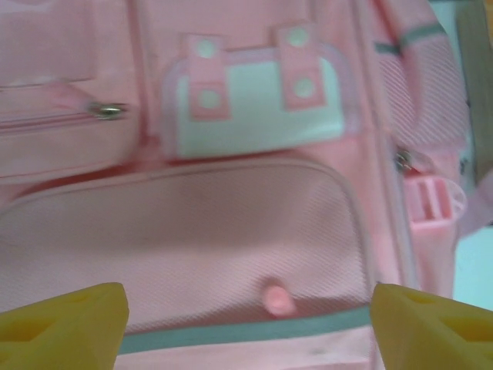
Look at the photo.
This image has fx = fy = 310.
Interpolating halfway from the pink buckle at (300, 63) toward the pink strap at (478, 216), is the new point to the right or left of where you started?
right
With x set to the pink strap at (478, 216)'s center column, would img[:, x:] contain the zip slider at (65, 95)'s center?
no
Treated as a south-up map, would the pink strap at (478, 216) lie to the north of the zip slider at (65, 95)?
yes
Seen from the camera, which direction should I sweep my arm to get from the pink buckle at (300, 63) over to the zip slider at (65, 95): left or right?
left
